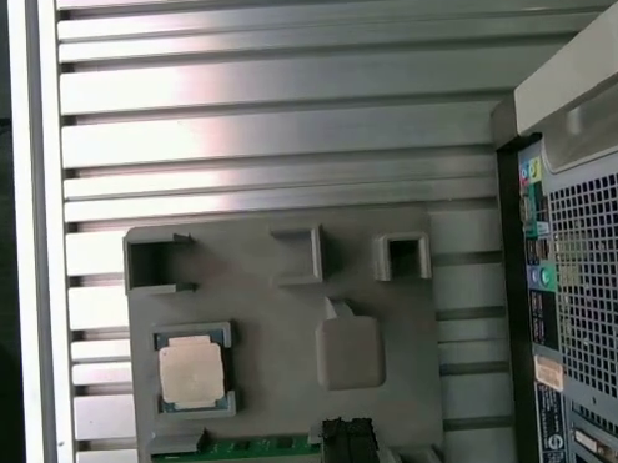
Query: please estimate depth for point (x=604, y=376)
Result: That's 9.8 inches.
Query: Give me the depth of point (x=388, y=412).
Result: I'd say 13.6 inches.
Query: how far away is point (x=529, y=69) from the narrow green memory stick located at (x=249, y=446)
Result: Around 13.2 inches, point to point.
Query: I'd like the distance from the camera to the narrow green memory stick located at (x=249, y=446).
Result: 13.1 inches, roughly.
